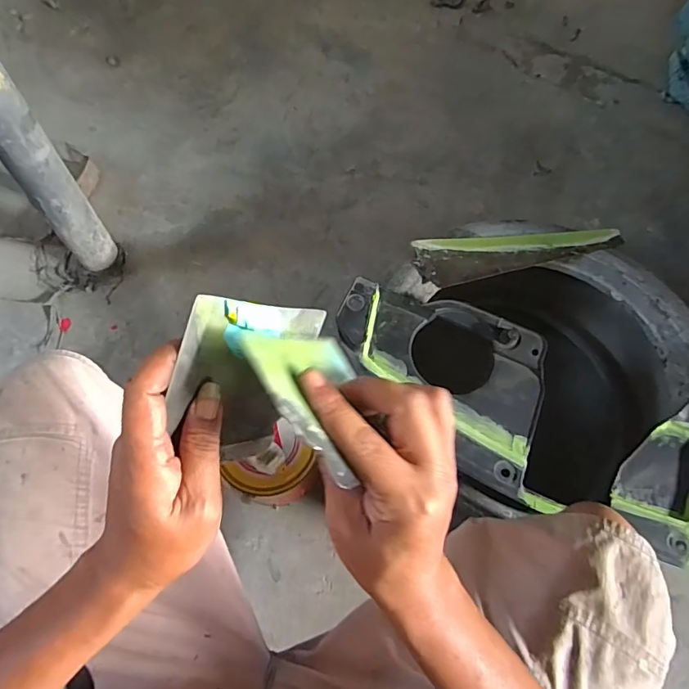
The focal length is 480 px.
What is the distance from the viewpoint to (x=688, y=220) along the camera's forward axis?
1.053 meters

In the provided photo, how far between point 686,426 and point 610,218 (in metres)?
0.620

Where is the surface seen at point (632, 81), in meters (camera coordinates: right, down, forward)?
(0.748, -0.684, 1.255)

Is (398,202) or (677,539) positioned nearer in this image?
(677,539)

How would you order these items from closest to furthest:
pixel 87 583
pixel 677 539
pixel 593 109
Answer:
pixel 87 583, pixel 677 539, pixel 593 109

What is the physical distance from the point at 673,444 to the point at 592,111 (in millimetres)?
902

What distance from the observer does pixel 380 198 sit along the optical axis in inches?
42.19

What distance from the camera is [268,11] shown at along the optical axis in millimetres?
1265

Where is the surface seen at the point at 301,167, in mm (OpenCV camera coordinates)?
(-98, -404, 1099)

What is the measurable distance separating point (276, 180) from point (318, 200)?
0.108m

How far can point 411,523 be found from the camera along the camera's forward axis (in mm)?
259

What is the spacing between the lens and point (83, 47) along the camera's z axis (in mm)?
1214

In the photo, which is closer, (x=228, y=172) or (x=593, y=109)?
(x=228, y=172)

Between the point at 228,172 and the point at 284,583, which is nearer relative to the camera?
the point at 284,583

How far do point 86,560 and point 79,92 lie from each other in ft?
3.982

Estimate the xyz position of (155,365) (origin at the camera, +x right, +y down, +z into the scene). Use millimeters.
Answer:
(-106, 12, 270)

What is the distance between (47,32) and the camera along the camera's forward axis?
122.9 centimetres

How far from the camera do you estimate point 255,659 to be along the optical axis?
45.0cm

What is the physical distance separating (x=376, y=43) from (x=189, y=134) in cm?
53.8

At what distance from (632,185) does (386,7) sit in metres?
0.814

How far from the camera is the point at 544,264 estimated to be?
774 millimetres

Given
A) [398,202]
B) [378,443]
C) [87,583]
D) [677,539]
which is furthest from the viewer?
[398,202]

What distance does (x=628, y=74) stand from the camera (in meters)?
1.290
